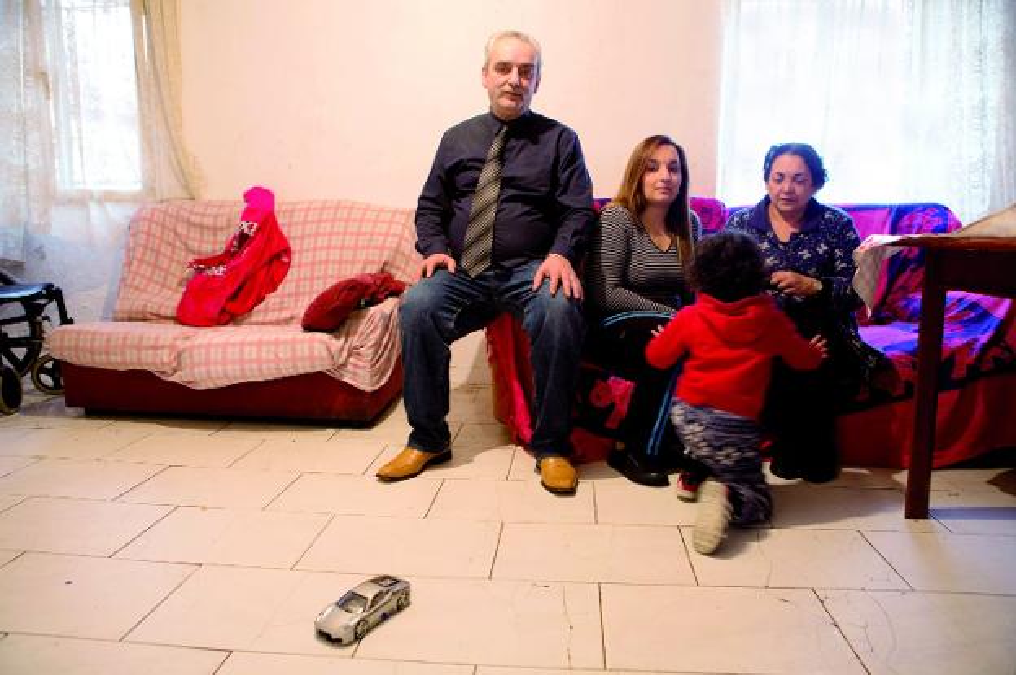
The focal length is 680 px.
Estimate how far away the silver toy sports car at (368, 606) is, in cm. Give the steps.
Edges: (321, 638), (404, 579)
Real size ≈ 19.1 cm
Size in pixels = sqrt((404 - 321)^2 + (638 - 579)^2) = 102 px
Distance from the camera = focal length * real size / size in pixels = 680 * 19.1 / 102 = 127.3 cm
